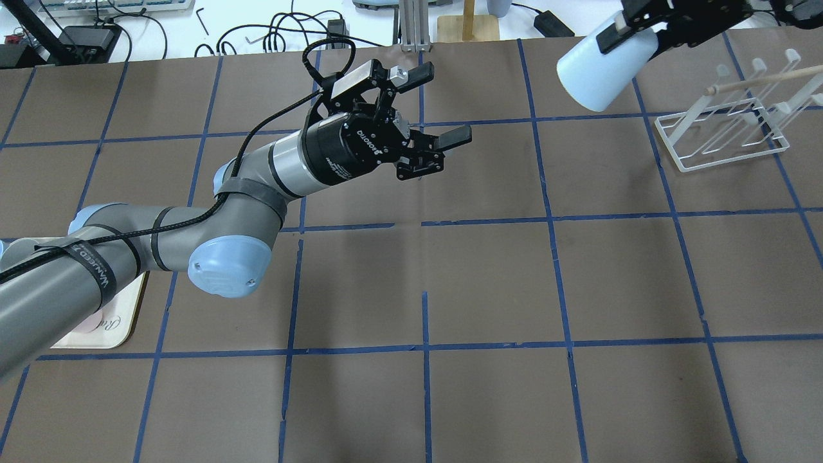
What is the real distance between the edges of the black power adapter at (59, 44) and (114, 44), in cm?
13.5
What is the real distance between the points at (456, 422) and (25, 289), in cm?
59.3
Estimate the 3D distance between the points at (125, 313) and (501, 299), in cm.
69.8
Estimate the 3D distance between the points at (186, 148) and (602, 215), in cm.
88.8
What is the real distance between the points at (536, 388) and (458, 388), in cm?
13.0
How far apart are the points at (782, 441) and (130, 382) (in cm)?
107.7
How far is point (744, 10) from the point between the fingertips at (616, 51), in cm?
11.4
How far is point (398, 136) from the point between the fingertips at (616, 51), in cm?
25.2
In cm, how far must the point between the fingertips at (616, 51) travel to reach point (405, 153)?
25.3
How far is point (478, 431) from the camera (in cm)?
72.2
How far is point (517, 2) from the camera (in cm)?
122.4
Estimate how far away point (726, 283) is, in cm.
80.2
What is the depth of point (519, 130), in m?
0.958
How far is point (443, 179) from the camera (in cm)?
92.0
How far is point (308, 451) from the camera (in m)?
0.727
